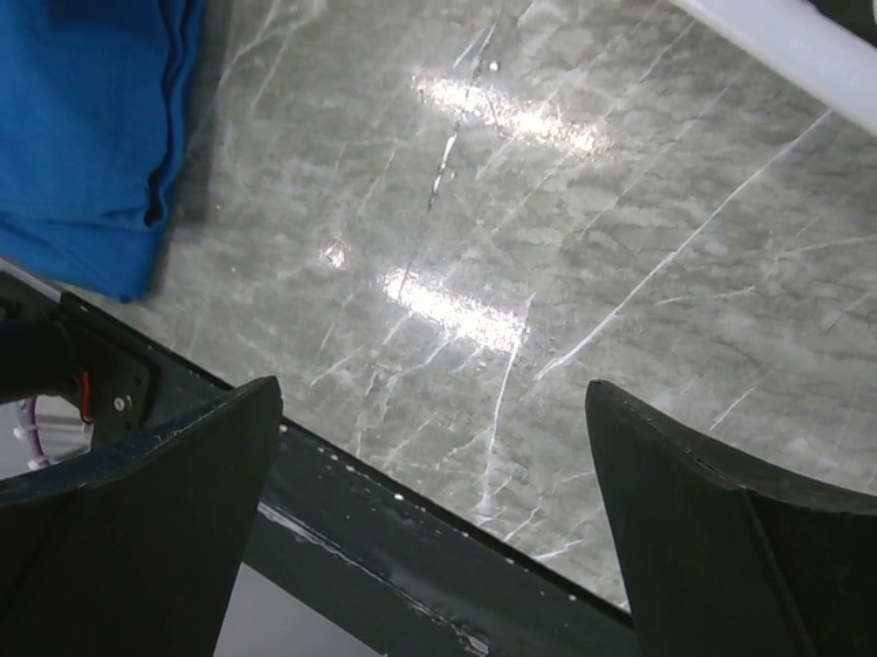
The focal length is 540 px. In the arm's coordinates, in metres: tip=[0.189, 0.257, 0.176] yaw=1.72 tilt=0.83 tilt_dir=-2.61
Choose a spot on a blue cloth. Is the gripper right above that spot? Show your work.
Blue cloth: pixel (96, 71)
Going straight down, the gripper lands at: (554, 324)
Error right in the image ≈ -0.300 m
Error up in the image ≈ 0.161 m
Image right, in the arm's axes = (cos(yaw), sin(yaw)) = (cos(1.72), sin(1.72)) = (-0.149, 0.989)
Image up, in the arm's axes = (-sin(yaw), cos(yaw)) = (-0.989, -0.149)
Move = error right × image right + error up × image up = -0.300 × (-0.149, 0.989) + 0.161 × (-0.989, -0.149) = (-0.115, -0.321) m
New position = tip + move = (0.189, 0.257) + (-0.115, -0.321) = (0.074, -0.064) m
Distance to move = √((-0.115)² + (-0.321)²) = 0.341 m
Lined up (within 0.02 m)? 0.341 ≥ 0.02, so no
